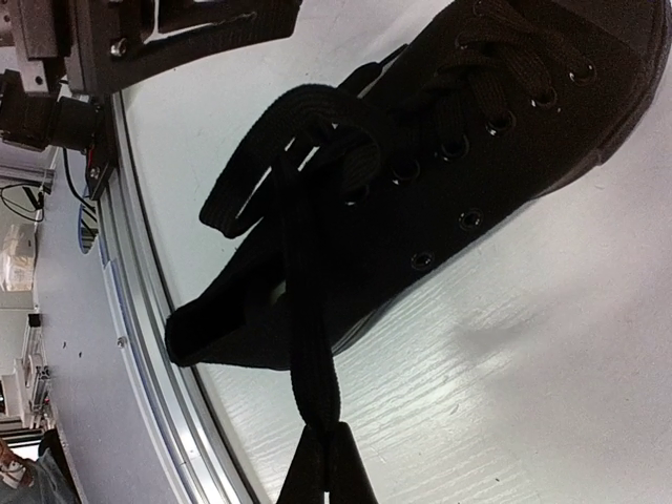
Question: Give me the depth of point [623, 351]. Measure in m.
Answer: 0.101

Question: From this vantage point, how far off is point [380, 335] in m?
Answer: 0.163

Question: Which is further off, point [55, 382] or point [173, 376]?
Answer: point [55, 382]

